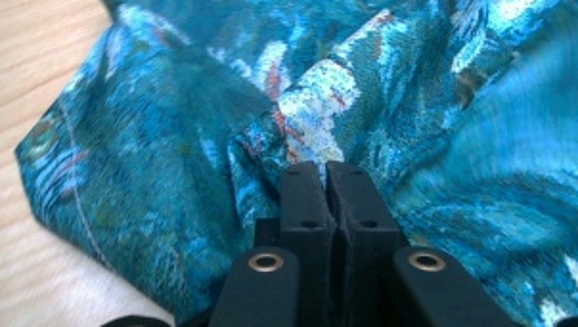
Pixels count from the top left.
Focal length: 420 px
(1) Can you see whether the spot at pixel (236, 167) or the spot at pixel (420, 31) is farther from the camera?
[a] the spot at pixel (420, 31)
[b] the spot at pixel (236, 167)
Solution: a
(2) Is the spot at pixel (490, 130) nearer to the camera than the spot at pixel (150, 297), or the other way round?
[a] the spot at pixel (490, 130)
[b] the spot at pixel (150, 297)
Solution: b
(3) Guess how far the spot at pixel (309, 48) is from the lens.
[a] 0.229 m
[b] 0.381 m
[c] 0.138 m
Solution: c
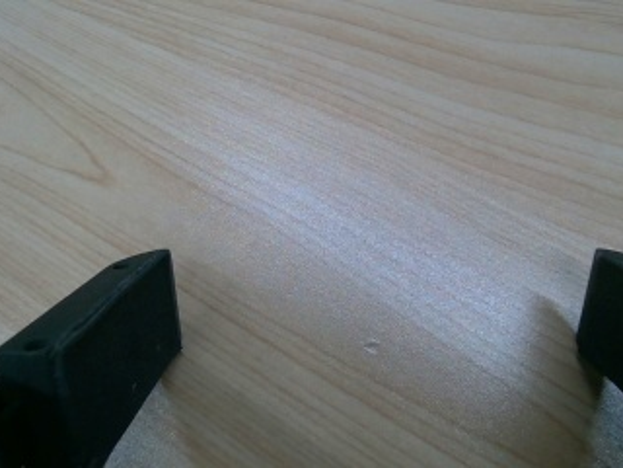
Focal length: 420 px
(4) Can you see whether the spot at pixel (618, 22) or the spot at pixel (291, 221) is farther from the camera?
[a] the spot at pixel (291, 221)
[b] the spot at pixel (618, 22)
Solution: b
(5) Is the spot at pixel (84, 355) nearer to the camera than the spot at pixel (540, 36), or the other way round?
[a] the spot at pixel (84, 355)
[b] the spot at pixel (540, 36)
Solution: a
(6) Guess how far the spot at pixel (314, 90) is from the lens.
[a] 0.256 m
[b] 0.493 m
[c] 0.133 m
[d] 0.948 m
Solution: c
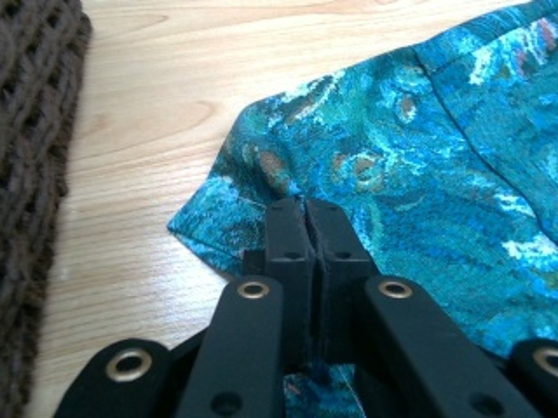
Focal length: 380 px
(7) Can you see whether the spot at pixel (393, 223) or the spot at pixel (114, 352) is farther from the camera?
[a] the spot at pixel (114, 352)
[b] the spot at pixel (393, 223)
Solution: b
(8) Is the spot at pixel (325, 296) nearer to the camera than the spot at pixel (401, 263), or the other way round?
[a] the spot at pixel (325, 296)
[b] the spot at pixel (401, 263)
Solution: a
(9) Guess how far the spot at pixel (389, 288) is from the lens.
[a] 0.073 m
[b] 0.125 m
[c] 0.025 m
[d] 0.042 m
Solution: a
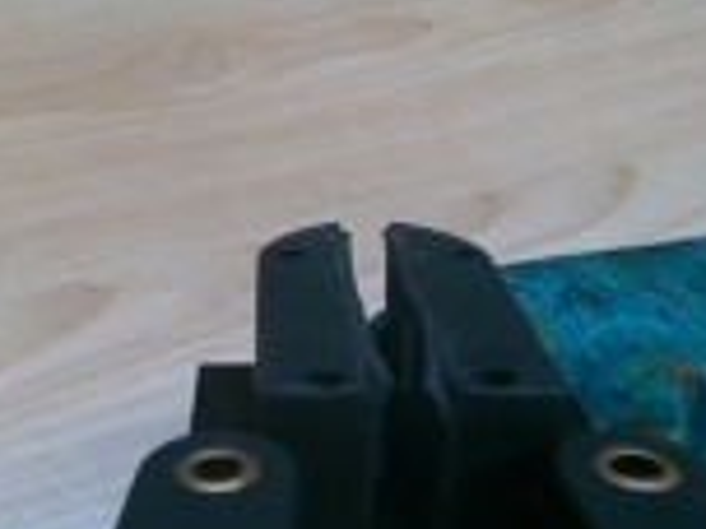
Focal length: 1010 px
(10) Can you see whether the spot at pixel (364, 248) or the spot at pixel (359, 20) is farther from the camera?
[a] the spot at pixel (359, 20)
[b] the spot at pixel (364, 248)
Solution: a
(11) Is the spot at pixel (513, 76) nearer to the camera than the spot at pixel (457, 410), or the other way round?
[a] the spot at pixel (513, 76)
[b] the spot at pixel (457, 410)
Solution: b
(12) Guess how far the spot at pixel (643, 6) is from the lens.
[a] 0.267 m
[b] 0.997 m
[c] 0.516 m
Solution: a
